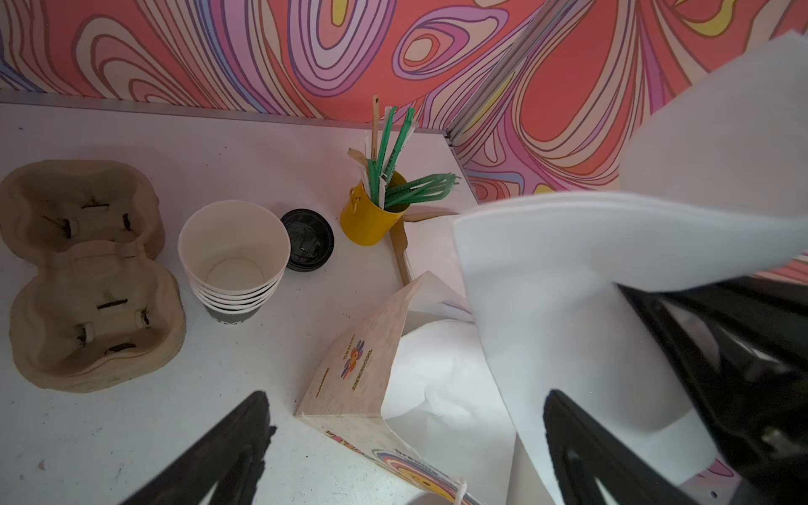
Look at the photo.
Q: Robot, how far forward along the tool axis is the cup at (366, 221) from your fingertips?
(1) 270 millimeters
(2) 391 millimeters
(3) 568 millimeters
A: 2
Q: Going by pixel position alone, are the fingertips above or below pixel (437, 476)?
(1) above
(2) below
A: 1
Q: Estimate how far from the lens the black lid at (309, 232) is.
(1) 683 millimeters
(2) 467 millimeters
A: 2
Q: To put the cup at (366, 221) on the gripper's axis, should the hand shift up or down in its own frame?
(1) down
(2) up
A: 1
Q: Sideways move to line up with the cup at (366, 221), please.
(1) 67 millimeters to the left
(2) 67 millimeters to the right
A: 1
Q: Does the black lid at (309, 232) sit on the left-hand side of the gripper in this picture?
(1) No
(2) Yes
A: 2
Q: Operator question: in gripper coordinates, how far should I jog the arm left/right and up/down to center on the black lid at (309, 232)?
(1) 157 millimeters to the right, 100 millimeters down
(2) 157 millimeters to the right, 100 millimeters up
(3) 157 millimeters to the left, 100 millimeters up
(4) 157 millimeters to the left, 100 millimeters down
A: 4
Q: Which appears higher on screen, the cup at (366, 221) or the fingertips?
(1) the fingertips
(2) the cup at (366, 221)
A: 2
